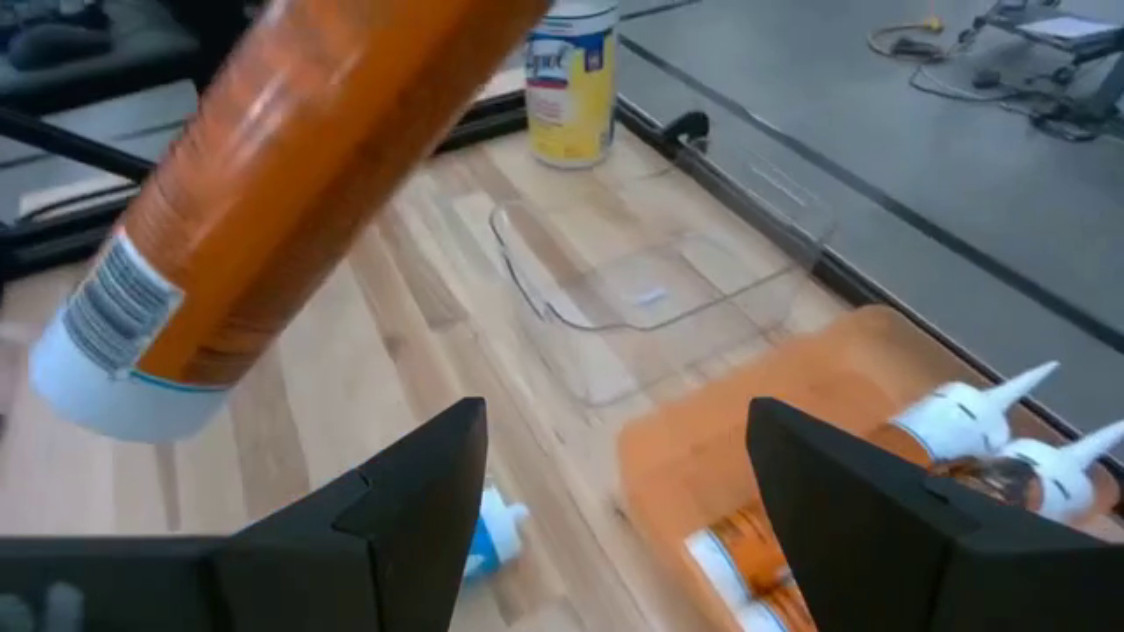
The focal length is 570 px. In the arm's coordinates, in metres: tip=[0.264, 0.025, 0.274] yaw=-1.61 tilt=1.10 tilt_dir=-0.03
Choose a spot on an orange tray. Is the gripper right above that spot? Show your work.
Orange tray: pixel (815, 378)
Going straight down, the gripper lands: below the image
Offset right in the image ~ 0.193 m
Offset up in the image ~ 0.218 m
Image right, in the arm's axes = (cos(yaw), sin(yaw)) = (cos(-1.61), sin(-1.61)) = (-0.039, -0.999)
Image up, in the arm's axes = (-sin(yaw), cos(yaw)) = (0.999, -0.039)
Move = offset right * image right + offset up * image up = 0.193 * (-0.039, -0.999) + 0.218 * (0.999, -0.039) = (0.210, -0.201) m
Goal = tip + move = (0.264, 0.025) + (0.210, -0.201) = (0.474, -0.176) m
Length of the move = sqrt(0.210**2 + (-0.201)**2) = 0.291 m
Lined up (within 0.02 m)? 0.291 >= 0.02, so no
